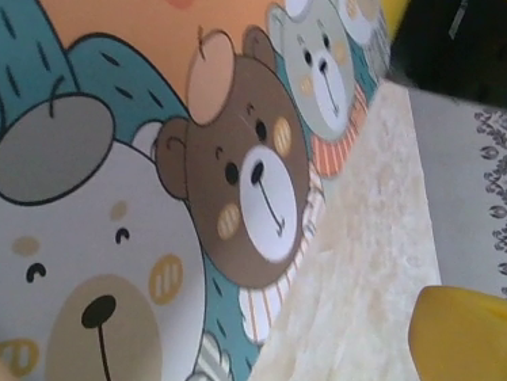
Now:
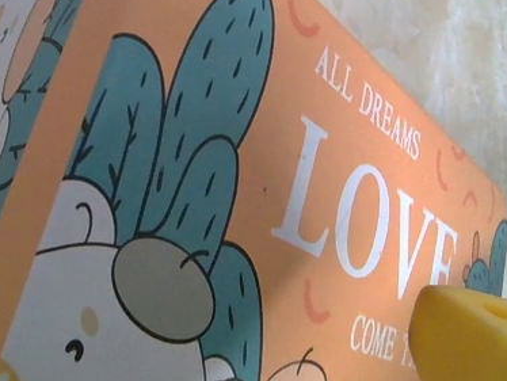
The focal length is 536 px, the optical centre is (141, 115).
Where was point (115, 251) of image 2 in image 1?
moved
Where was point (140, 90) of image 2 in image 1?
moved
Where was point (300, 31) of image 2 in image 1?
out of view
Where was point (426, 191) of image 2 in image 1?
out of view
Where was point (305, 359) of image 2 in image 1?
moved
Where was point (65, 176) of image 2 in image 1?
moved
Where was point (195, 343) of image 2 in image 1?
moved
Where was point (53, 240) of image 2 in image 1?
moved
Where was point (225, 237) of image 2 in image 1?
moved
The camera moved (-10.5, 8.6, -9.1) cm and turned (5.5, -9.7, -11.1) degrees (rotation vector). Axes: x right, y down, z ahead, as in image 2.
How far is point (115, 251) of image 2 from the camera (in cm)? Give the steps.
Same point in image 1: it moved, so can't triangulate
Depth ≈ 7.5 cm
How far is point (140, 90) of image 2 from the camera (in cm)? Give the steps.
Same point in image 1: it moved, so can't triangulate
Depth ≈ 7.8 cm
